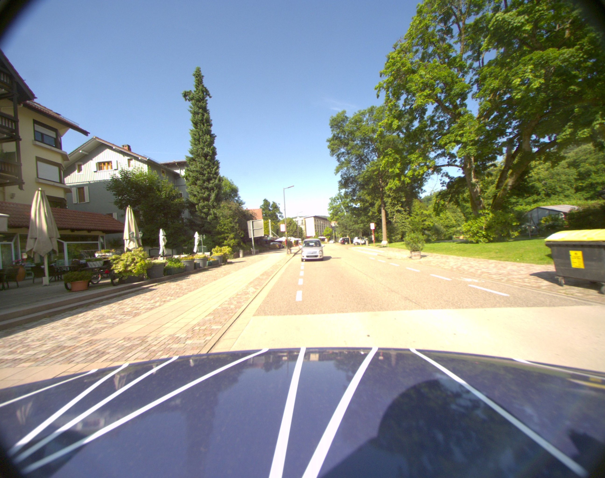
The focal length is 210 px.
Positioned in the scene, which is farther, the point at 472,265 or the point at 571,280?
the point at 472,265

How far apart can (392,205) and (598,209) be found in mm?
33342

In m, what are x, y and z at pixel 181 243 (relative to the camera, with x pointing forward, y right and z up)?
(21.43, -12.34, -0.17)

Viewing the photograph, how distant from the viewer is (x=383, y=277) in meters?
8.83

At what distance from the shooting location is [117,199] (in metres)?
23.3

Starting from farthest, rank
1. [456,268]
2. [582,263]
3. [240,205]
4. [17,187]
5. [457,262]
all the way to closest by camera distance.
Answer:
[240,205] → [17,187] → [457,262] → [456,268] → [582,263]

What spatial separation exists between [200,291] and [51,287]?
7895 millimetres

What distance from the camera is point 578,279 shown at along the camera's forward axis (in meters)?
5.24

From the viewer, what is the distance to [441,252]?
51.3 ft

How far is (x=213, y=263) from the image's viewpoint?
14326 millimetres

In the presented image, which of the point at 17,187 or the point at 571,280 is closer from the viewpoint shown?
the point at 571,280

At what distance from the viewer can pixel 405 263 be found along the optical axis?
12829 millimetres

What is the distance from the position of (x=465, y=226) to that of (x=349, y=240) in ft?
103

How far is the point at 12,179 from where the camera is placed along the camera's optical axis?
41.7ft

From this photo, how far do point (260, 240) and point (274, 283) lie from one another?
95.9 feet

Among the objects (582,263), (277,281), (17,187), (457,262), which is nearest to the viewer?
(582,263)

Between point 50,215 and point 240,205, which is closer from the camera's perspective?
point 50,215

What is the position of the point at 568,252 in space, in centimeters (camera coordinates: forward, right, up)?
(535, 667, -29)

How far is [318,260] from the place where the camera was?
1679cm

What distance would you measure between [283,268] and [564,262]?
421 inches

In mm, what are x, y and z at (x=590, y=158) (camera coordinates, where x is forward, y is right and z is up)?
(55222, 74558, 21609)

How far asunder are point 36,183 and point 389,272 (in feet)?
79.4

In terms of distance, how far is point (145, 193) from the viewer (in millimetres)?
20809
